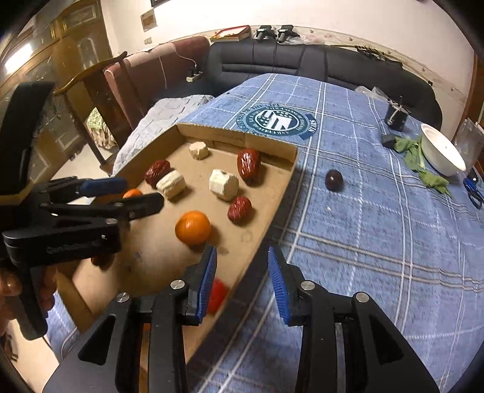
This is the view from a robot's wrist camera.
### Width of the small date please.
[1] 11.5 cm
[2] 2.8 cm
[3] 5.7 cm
[2] 2.8 cm

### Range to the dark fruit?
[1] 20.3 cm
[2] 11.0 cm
[1] 20.3 cm

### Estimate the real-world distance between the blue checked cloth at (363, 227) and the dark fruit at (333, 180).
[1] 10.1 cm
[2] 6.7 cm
[2] 6.7 cm

